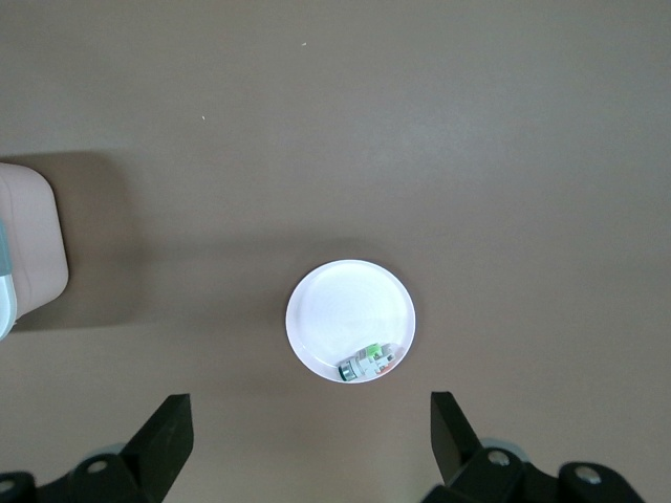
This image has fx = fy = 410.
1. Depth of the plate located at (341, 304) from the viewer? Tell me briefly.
The plate located at (341, 304) is at a depth of 58.8 cm.
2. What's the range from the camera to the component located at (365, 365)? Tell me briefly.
The component located at (365, 365) is at a depth of 57.0 cm.
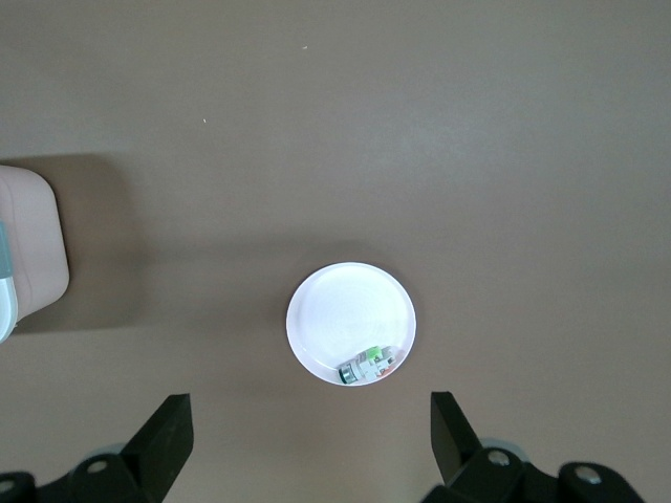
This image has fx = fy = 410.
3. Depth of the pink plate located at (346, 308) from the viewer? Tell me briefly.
The pink plate located at (346, 308) is at a depth of 58.9 cm.
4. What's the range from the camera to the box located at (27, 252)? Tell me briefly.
The box located at (27, 252) is at a depth of 50.2 cm.
